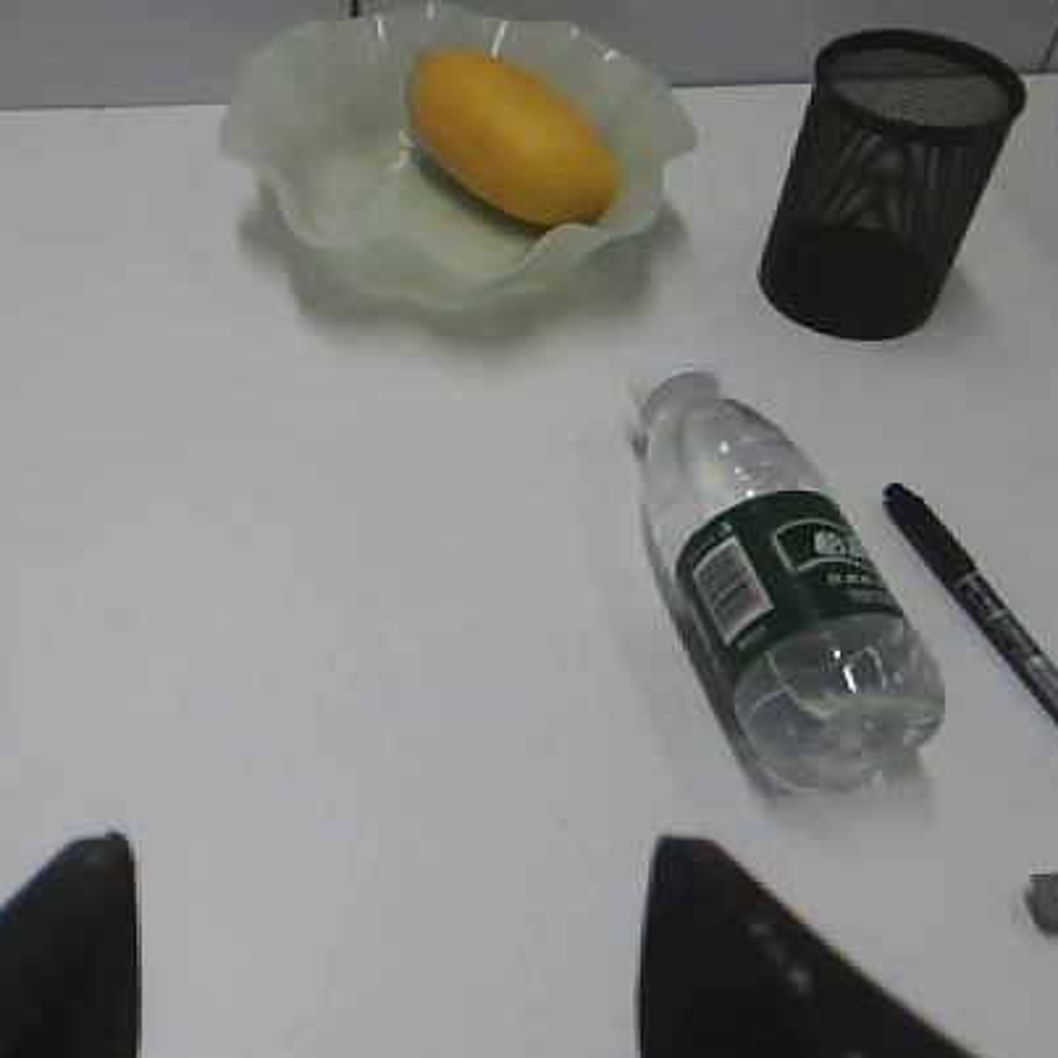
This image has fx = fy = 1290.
Input: How wide is the mango, so I know how far to open the claw?
Output: 59mm
Input: Depth check: which is nearer the camera, the mango or the bottle?
Output: The bottle
Input: Ignore everything else; how wide is the bottle?
Output: 54mm
Input: How long is the bottle physically?
Output: 164mm
